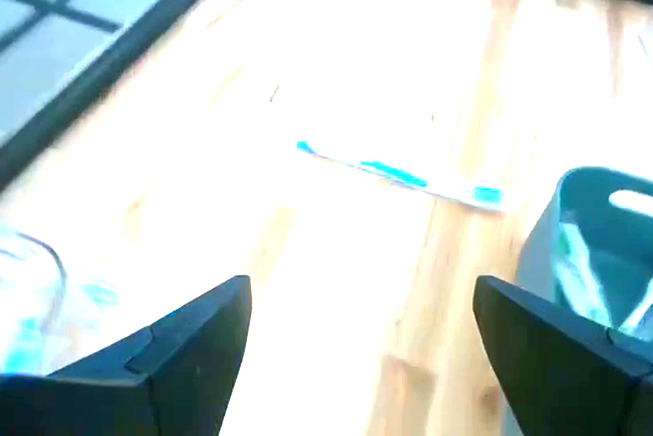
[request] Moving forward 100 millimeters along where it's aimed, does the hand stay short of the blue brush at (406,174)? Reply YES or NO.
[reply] YES
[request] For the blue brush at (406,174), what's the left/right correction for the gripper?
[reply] Probably 52 millimeters right.
